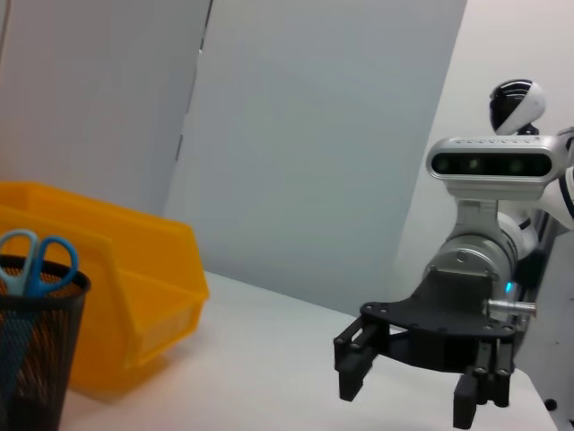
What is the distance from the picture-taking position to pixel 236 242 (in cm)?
92.2

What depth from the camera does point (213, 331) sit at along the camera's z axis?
2.000 ft

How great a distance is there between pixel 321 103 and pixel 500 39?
5.226ft

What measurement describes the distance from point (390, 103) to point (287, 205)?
23.1 centimetres

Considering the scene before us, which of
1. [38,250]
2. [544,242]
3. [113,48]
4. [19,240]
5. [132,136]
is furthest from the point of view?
[544,242]

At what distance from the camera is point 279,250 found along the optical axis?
0.915 m

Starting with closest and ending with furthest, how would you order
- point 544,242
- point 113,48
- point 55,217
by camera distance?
point 55,217 → point 113,48 → point 544,242

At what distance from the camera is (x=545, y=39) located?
7.048ft

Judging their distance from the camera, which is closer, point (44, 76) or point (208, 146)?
point (44, 76)

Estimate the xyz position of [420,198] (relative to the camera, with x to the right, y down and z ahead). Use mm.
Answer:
(592, -79, 2327)

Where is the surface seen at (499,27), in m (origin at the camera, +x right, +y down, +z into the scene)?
(0.849, -0.740, 2.147)

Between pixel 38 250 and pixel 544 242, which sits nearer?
pixel 38 250

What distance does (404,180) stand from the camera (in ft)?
2.902

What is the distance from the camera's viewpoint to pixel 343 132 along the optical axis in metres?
0.878

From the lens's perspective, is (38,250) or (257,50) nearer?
(38,250)

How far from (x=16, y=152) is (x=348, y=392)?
416 millimetres

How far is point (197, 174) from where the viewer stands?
91.4 centimetres

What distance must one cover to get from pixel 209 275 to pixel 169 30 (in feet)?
1.198

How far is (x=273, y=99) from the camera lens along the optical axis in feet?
2.890

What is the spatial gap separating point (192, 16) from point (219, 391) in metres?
0.580

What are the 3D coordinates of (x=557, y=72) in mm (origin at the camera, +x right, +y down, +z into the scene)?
(1082, -569, 2158)

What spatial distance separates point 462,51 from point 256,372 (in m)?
1.968

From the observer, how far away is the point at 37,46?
1.786 feet
